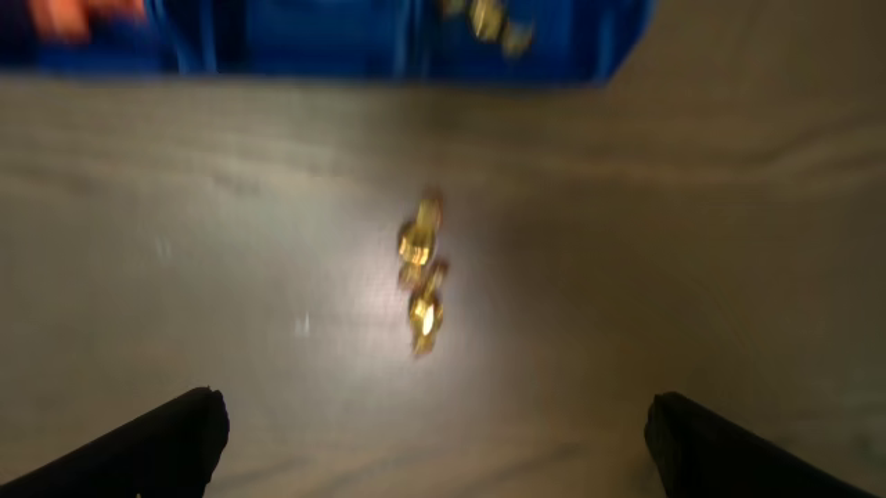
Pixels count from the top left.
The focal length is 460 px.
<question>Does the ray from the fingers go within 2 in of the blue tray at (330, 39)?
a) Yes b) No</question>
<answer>b) No</answer>
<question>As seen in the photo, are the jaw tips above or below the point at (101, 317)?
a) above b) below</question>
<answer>b) below</answer>
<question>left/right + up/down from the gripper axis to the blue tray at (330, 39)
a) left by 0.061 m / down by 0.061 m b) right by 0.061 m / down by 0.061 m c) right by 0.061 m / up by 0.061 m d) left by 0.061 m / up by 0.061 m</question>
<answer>d) left by 0.061 m / up by 0.061 m</answer>
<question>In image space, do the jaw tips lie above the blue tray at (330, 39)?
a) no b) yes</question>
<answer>a) no</answer>
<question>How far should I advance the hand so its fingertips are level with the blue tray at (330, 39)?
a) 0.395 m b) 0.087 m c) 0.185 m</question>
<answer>c) 0.185 m</answer>
